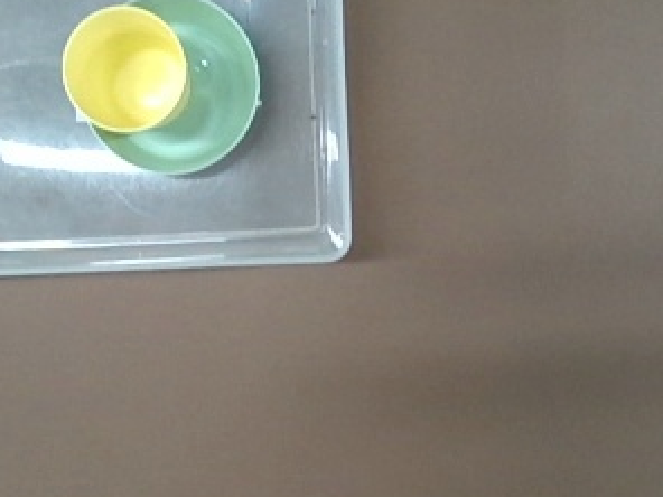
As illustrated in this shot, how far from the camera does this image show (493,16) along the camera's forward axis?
62.6 cm

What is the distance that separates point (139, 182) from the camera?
0.622 meters

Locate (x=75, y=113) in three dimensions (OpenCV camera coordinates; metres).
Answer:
(-0.185, -0.097, 0.616)

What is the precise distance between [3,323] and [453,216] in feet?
1.108

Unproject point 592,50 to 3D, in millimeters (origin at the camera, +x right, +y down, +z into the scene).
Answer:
(183, -140, 630)

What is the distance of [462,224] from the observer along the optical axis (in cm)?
63.3

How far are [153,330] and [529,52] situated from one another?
1.098 feet

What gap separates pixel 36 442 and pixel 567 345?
1.305 ft

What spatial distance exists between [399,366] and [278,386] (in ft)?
0.294

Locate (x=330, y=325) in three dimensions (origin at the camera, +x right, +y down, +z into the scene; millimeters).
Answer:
(-2, 57, 634)

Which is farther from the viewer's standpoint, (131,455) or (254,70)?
(131,455)

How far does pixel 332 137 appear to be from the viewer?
0.593 metres

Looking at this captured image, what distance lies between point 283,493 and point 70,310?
0.208m

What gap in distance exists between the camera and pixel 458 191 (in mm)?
632

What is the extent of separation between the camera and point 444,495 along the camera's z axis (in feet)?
2.113

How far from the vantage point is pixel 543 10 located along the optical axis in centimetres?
62.7

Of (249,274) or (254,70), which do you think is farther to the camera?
(249,274)

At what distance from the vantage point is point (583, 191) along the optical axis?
0.636 metres

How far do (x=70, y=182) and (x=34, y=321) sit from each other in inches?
4.15

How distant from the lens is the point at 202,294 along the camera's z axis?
628 millimetres
